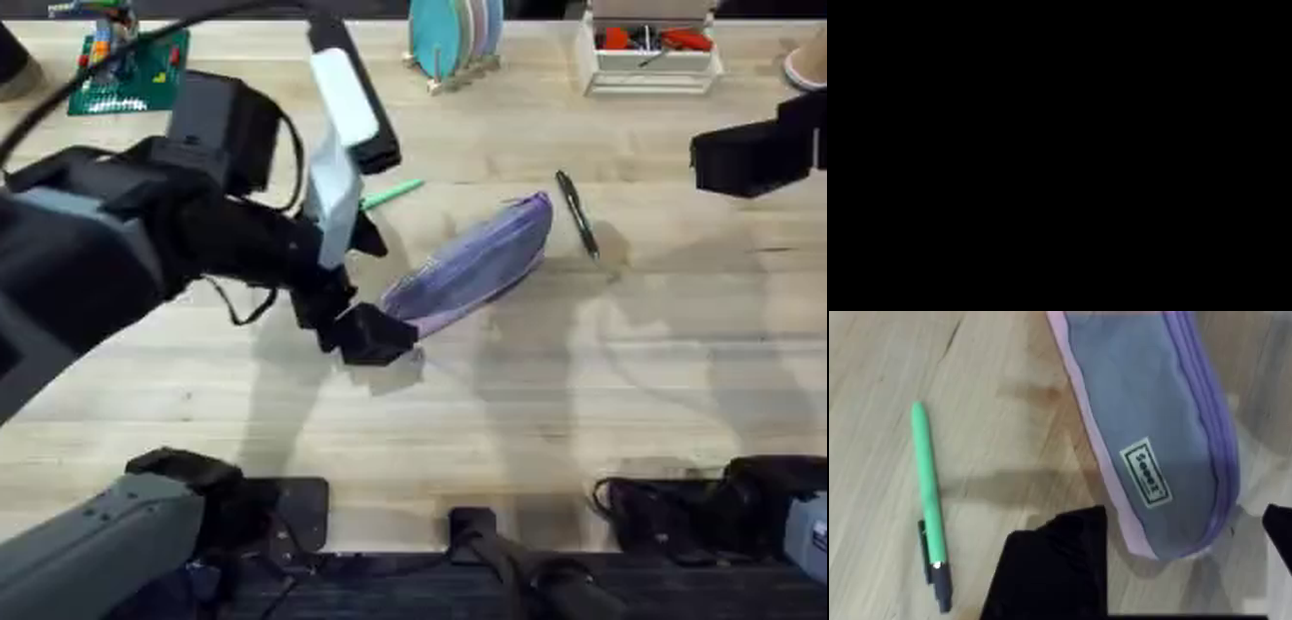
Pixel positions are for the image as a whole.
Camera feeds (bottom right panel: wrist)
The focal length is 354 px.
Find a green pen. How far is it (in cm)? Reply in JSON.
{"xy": [928, 501], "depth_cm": 24.4}
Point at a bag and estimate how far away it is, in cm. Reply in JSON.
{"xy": [1159, 457], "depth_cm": 20.1}
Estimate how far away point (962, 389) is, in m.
0.261
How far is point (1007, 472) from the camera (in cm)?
25.8
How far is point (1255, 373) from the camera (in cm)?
28.8
